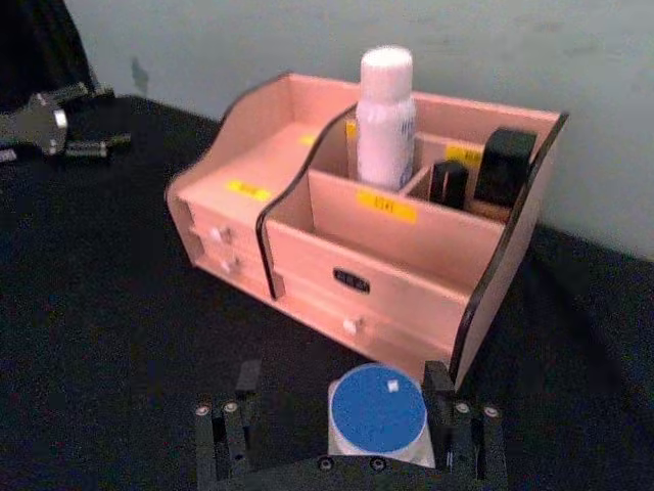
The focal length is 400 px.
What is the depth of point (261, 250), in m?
0.321
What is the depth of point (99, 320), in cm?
36.7
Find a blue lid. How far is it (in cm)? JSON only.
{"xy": [378, 404], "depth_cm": 21.5}
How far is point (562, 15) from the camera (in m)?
0.321
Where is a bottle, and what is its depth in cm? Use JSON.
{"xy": [386, 106], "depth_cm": 27.7}
